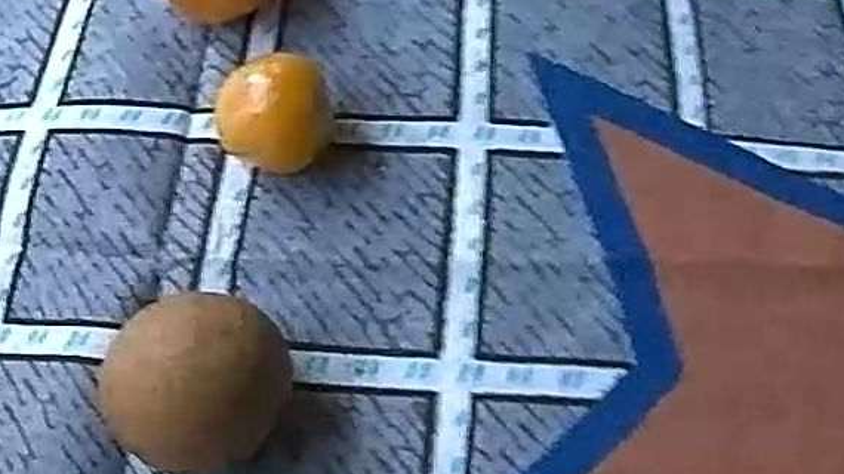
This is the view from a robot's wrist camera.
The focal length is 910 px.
Which side edge of the frame is the brown kiwi at x=193, y=384 farthest from: right or left?
Right.

Of the left or right border of the picture, which does the brown kiwi at x=193, y=384 sit nearer to?
Left.

